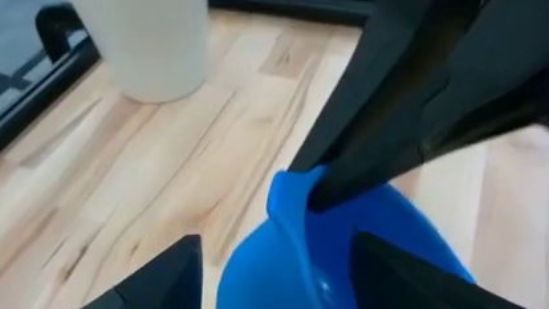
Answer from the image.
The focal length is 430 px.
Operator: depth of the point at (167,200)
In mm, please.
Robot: About 341 mm.
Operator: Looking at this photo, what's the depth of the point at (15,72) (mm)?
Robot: About 1989 mm.
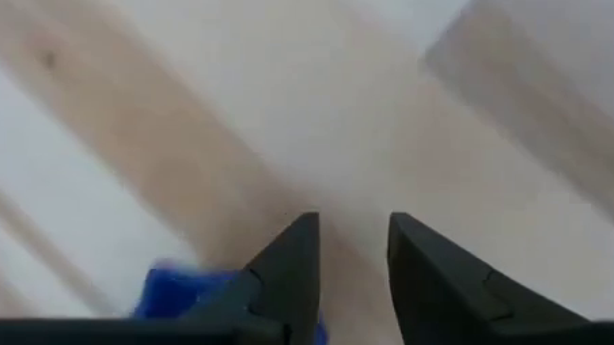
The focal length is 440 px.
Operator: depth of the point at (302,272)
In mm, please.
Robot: About 76 mm.
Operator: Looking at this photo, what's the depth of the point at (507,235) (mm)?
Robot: About 119 mm.
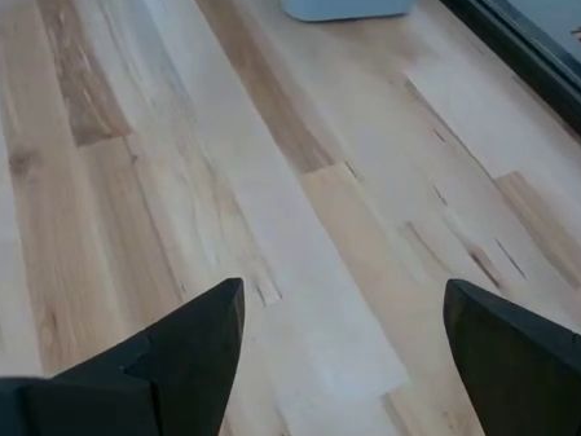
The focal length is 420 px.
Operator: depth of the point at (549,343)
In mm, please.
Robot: About 68 mm.
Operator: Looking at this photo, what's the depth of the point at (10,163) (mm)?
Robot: About 297 mm.
